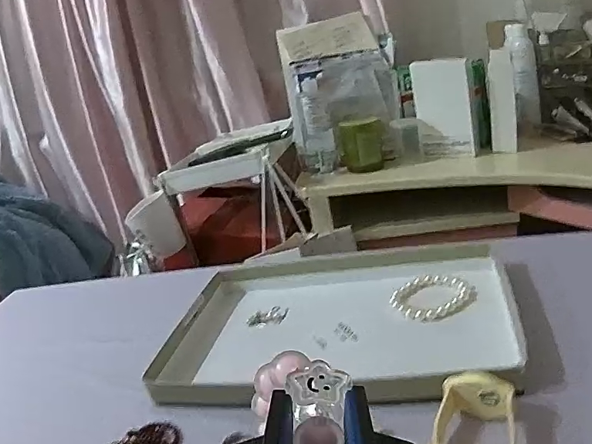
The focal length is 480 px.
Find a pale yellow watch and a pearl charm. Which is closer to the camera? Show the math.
Pale yellow watch: pixel (475, 394), depth ≈ 28.5 cm
Pearl charm: pixel (463, 299), depth ≈ 41.4 cm
Comparison: 28.5 < 41.4
Closer: pale yellow watch
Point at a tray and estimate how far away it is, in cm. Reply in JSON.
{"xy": [343, 320], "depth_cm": 43.4}
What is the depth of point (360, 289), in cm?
47.8
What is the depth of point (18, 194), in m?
1.152
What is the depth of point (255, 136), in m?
0.954
